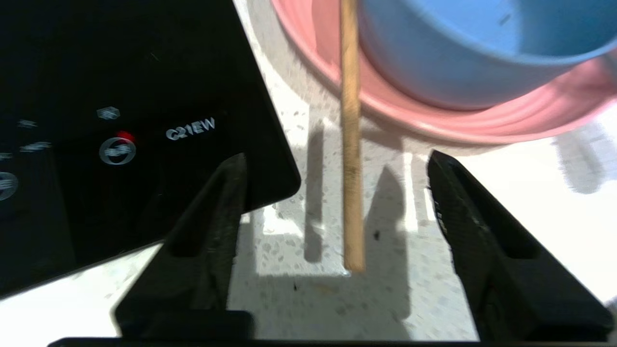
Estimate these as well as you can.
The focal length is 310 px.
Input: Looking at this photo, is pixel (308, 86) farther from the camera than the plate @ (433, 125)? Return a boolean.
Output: True
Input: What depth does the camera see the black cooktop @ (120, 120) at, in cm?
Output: 13.4 centimetres.
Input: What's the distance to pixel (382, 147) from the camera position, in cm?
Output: 15.1 centimetres.
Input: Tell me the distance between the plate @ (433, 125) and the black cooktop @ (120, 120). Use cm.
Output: 13.3 centimetres.
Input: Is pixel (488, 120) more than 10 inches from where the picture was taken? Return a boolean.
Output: False
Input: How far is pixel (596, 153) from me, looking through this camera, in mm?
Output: 164 millimetres.
